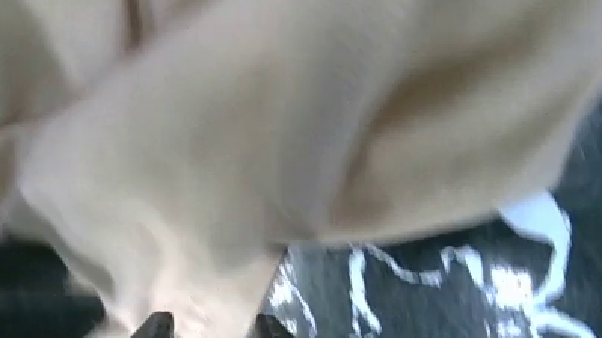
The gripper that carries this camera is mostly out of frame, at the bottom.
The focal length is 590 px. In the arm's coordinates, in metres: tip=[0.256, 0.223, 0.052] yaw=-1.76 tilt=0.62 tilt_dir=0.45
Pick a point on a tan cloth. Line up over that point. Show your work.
Tan cloth: at (163, 80)
Where the gripper would land: (259, 275)
Offset right in the image ≈ -0.022 m
Offset up in the image ≈ 0.058 m
Image right, in the arm's axes = (cos(yaw), sin(yaw)) = (cos(-1.76), sin(-1.76)) = (-0.188, -0.982)
Image up, in the arm's axes = (-sin(yaw), cos(yaw)) = (0.982, -0.188)
Move = offset right × image right + offset up × image up = -0.022 × (-0.188, -0.982) + 0.058 × (0.982, -0.188) = (0.061, 0.011) m
New position = tip + move = (0.256, 0.223) + (0.061, 0.011) = (0.317, 0.234) m
Length of the move = √(0.061² + 0.011²) = 0.062 m
Lined up before the move (within 0.02 m)? 0.062 ≥ 0.02, so no
